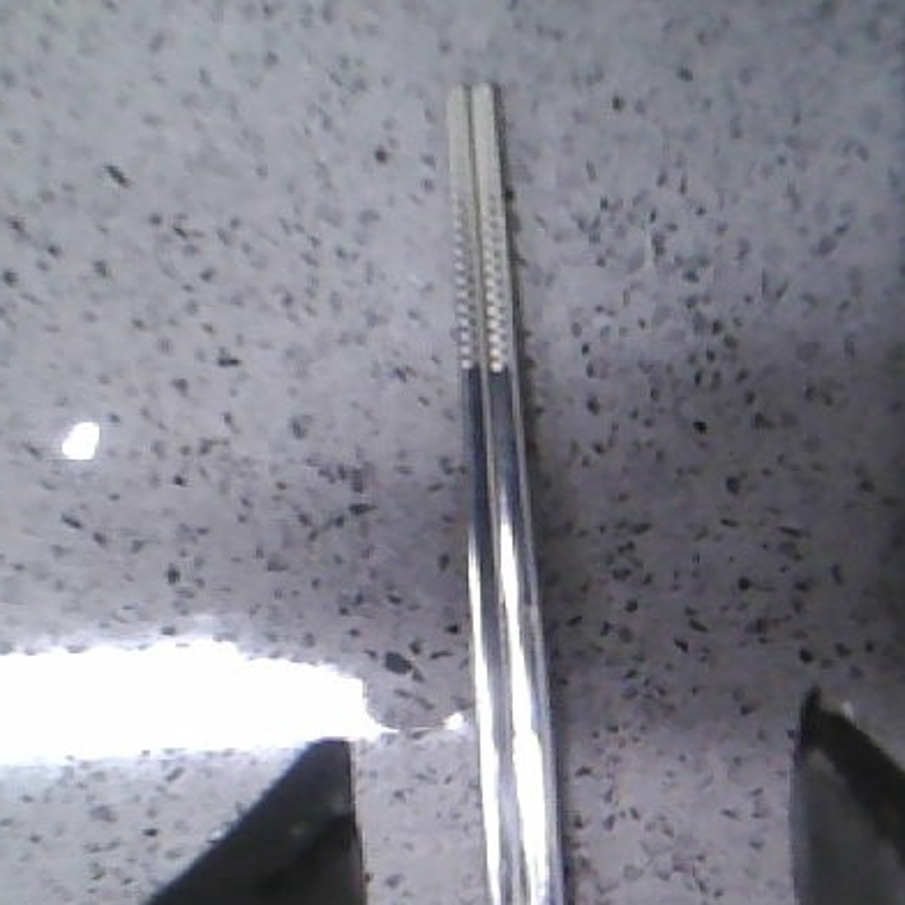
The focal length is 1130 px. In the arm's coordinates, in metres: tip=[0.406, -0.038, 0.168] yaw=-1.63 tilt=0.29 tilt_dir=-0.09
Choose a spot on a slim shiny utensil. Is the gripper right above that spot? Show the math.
Slim shiny utensil: at (513, 721)
Where the gripper would land: (577, 683)
Error right in the picture ≈ -0.010 m
Error up in the picture ≈ -0.006 m
Picture right, in the arm's axes = (cos(yaw), sin(yaw)) = (cos(-1.63), sin(-1.63)) = (-0.059, -0.998)
Picture up, in the arm's axes = (-sin(yaw), cos(yaw)) = (0.998, -0.059)
Move = error right × picture right + error up × picture up = -0.010 × (-0.059, -0.998) + (-0.006) × (0.998, -0.059) = (-0.005, 0.010) m
Target = tip + move = (0.406, -0.038) + (-0.005, 0.010) = (0.401, -0.028) m
Length of the move = √((-0.005)² + 0.010²) = 0.011 m
Lined up (within 0.02 m)? 0.011 < 0.02, so yes
